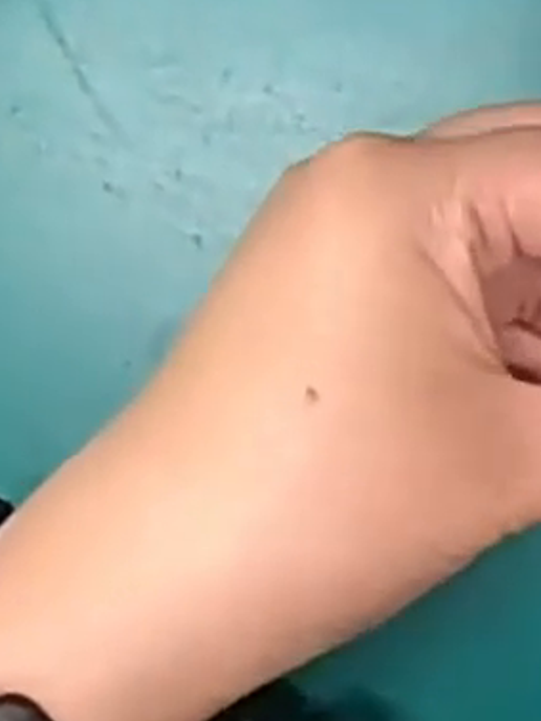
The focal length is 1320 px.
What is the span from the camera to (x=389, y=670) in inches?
11.10

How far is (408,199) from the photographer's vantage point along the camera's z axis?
206mm

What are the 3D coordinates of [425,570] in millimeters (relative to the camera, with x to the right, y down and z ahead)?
(26, 35, 216)

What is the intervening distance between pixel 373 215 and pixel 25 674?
0.091 m

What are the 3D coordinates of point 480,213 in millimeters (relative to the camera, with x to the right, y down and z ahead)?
(34, -24, 211)

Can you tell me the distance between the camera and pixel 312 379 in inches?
8.06

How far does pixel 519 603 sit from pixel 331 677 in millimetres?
46

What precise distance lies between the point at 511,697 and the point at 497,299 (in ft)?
0.311

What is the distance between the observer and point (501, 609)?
289mm

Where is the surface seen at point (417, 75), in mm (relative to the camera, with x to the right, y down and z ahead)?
(31, -59, 276)

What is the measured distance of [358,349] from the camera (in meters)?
0.205

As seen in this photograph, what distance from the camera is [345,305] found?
20.5 cm

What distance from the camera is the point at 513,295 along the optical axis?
254 millimetres

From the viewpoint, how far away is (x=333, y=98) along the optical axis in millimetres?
278

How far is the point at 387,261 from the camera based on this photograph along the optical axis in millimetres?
205
